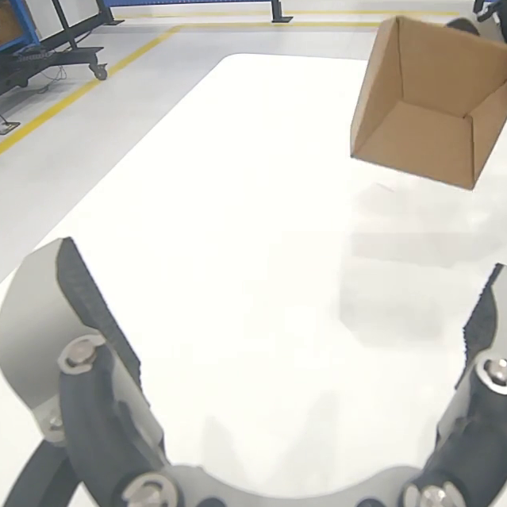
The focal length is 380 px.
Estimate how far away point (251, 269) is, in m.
0.303
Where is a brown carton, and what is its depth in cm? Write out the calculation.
Pixel: (438, 103)
Endpoints: (415, 175), (456, 29)
Size in pixels = √((456 − 415)² + (175 − 29)²) = 152 px
Physical size ≈ 8.0 cm
Depth = focal length × physical size ÷ size in pixels = 380 × 8.0 ÷ 152 = 20.0 cm
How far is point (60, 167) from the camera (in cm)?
158.4
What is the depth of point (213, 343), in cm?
25.6
